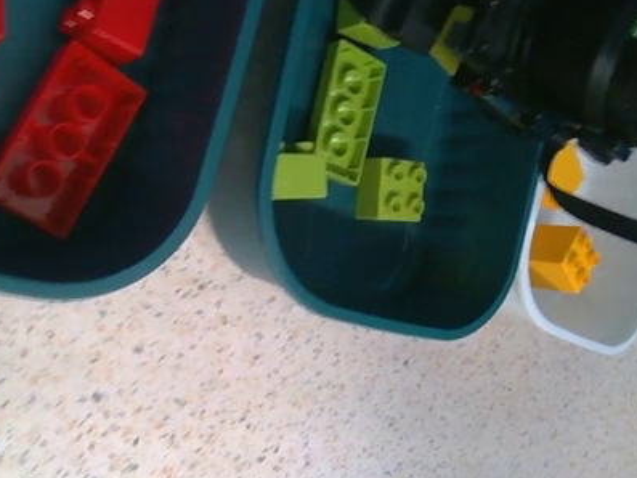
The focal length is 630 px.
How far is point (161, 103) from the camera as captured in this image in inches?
9.61

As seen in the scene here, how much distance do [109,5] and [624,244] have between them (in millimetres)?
379

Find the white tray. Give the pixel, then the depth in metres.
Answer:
(608, 326), 0.420 metres

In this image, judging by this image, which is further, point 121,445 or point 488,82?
point 121,445

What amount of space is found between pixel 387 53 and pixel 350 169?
7.1cm

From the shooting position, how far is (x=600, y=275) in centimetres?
45.4

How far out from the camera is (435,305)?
1.064 feet

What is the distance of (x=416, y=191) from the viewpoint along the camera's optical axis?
1.112 feet

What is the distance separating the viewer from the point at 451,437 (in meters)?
0.408

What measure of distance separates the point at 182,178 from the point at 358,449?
212 mm

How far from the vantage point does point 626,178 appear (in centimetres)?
46.4

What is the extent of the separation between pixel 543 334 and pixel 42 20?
0.388m

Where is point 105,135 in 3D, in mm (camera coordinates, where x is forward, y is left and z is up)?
(232, 80, 38)

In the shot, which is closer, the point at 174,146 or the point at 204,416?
the point at 174,146

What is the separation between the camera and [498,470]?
1.460 feet

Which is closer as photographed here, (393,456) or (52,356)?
(52,356)

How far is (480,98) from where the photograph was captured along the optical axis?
0.254 meters

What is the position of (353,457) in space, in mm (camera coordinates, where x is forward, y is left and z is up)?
(354, -20, -127)
